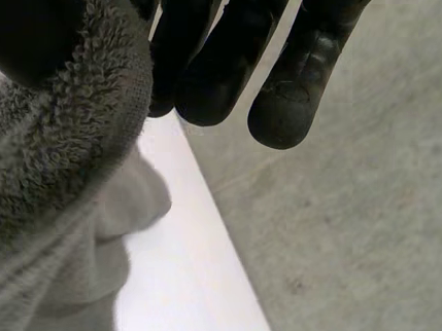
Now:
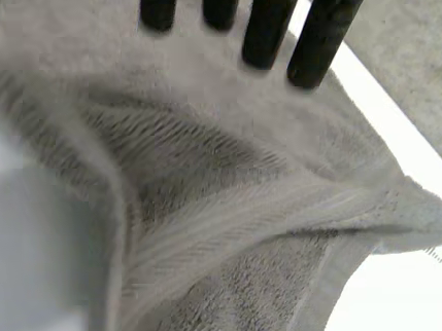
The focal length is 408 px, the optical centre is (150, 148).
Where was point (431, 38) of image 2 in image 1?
[289, 258]
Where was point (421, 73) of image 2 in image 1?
[279, 283]
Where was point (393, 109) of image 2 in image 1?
[253, 306]
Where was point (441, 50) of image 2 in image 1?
[294, 270]
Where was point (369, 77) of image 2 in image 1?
[242, 274]
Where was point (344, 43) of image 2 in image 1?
[230, 239]
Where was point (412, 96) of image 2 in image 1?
[270, 298]
